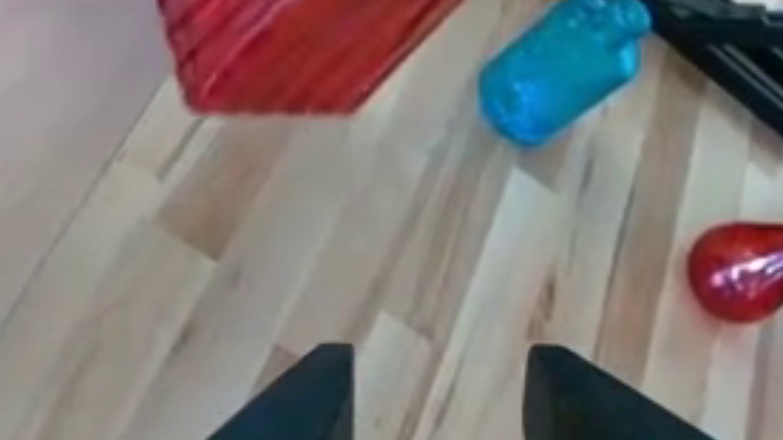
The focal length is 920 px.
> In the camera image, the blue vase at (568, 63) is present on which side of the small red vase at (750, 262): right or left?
Left.
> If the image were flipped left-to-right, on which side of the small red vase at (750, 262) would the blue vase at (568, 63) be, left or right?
Right.
